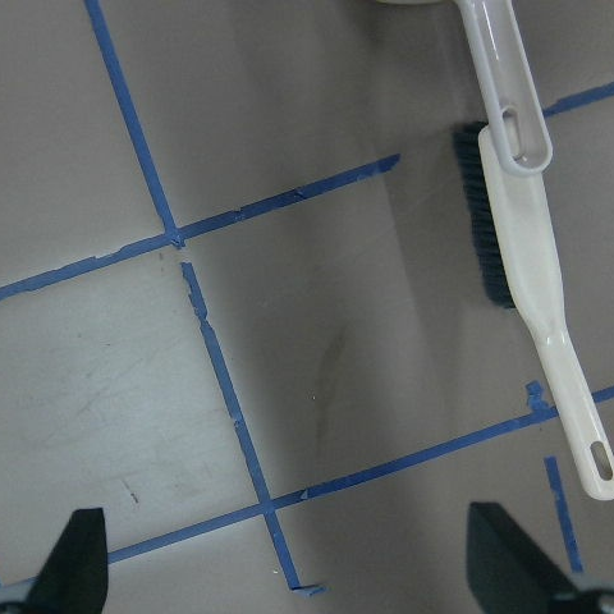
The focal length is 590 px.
Align with the handle at (493, 32): left or right? right
Moving forward 8in along where it's aimed, does the hand stay short of the handle at (493, 32)? True or false? True.
Looking at this wrist-camera photo, should the end effector go up or down to be pointed right at the handle at (493, 32)? up
